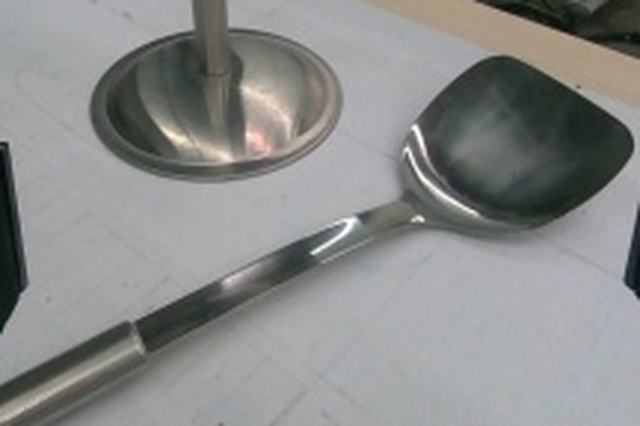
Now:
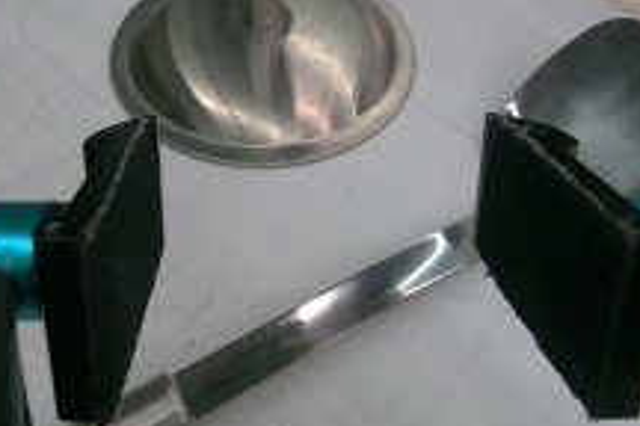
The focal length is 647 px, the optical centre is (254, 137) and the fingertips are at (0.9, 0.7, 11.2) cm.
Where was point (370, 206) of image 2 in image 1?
[301, 206]
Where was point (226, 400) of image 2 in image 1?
[173, 340]
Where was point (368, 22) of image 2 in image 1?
[306, 71]
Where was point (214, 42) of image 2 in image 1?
[176, 87]
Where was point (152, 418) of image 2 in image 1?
[117, 353]
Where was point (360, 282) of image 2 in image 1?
[284, 252]
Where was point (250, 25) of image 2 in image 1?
[205, 73]
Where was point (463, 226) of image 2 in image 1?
[371, 212]
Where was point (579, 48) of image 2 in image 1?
[465, 80]
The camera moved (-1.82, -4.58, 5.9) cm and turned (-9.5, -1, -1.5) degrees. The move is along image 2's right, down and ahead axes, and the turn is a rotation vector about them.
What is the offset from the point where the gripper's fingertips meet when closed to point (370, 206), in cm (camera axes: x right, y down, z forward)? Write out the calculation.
In image 1: (301, 206)
Lens distortion: small
Without the rotation = (301, 206) rotated by (9.5, 1, 1.5) degrees = (312, 100)
Parallax in y = 100 − 206 = -106 px
Pixels from centre = 100 − 137 = -37 px
Depth = (focal length × move down − pixels from centre × move ahead) ÷ parallax = (647 × (-4.58) − (-37) × 5.9) ÷ (-106) = (-2963.26 − (-218.3)) ÷ (-106) = -2744.96 ÷ (-106) = 25.9 cm
Right of the camera = (x − centre x) × depth ÷ focal length = (370 − 254) × 25.9 ÷ 647 = 4.6 cm
Down from the camera = (y − centre y) × depth ÷ focal length = (206 − 137) × 25.9 ÷ 647 = 2.8 cm
Offset = (right, down, depth) − fingertips = (4.6, 2.8, 25.9) − (0.9, 0.7, 11.2) = (3.7, 2.1, 14.7) cm
Is that point where the fingertips would close? no
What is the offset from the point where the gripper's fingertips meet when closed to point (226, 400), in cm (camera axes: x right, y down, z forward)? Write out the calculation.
In image 1: (173, 340)
Lens distortion: small
Without the rotation = (173, 340) rotated by (9.5, 1, 1.5) degrees = (183, 225)
Parallax in y = 225 − 400 = -175 px
Pixels from centre = 225 − 137 = 88 px
Depth = (focal length × move down − pixels from centre × move ahead) ÷ parallax = (647 × (-4.58) − 88 × 5.9) ÷ (-175) = (-2963.26 − 519.2) ÷ (-175) = -3482.46 ÷ (-175) = 19.9 cm
Right of the camera = (x − centre x) × depth ÷ focal length = (226 − 254) × 19.9 ÷ 647 = -0.9 cm
Down from the camera = (y − centre y) × depth ÷ focal length = (400 − 137) × 19.9 ÷ 647 = 8.1 cm
Offset = (right, down, depth) − fingertips = (-0.9, 8.1, 19.9) − (0.9, 0.7, 11.2) = (-1.8, 7.4, 8.7) cm
Is that point where the fingertips would close? no
